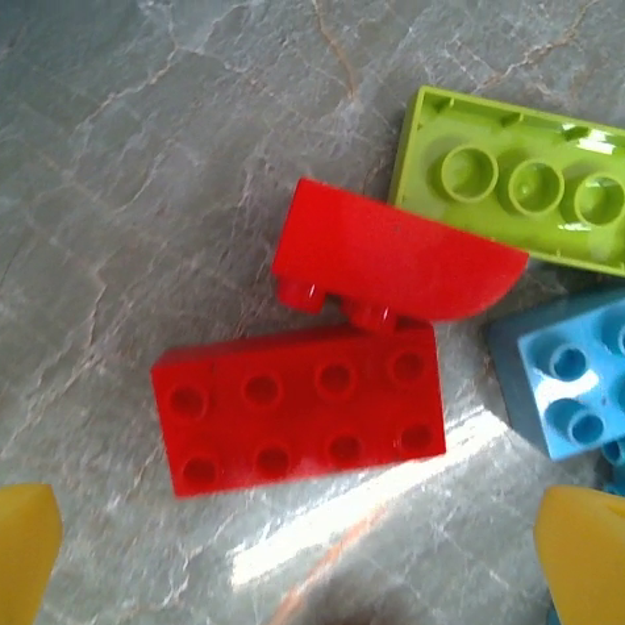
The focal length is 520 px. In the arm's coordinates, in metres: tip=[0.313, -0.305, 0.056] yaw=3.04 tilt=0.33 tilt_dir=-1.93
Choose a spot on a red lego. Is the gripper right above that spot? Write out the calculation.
Red lego: at (315, 401)
Going straight down, the gripper lands at: (288, 458)
Offset right in the image ≈ 0.006 m
Offset up in the image ≈ 0.013 m
Image right, in the arm's axes = (cos(yaw), sin(yaw)) = (cos(3.04), sin(3.04)) = (-0.995, 0.101)
Image up, in the arm's axes = (-sin(yaw), cos(yaw)) = (-0.101, -0.995)
Move = offset right * image right + offset up * image up = 0.006 * (-0.995, 0.101) + 0.013 * (-0.101, -0.995) = (-0.007, -0.012) m
Goal = tip + move = (0.313, -0.305) + (-0.007, -0.012) = (0.306, -0.317) m
Distance to move = sqrt((-0.007)^2 + (-0.012)^2) = 0.014 m
Lined up (within 0.02 m)? 0.014 < 0.02, so yes
